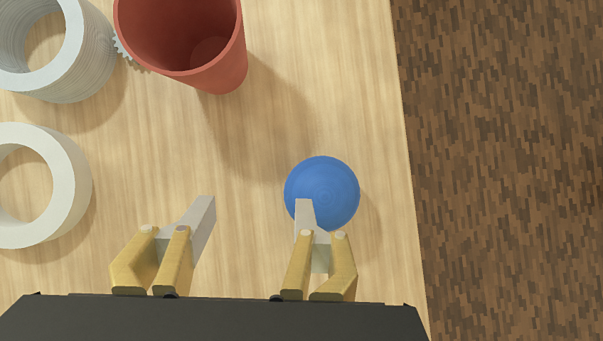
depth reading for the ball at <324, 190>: 24.5 cm
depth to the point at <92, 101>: 31.0 cm
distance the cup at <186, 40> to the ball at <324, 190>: 18.8 cm
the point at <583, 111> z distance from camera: 126.0 cm
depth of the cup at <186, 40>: 29.1 cm
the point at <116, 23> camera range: 20.7 cm
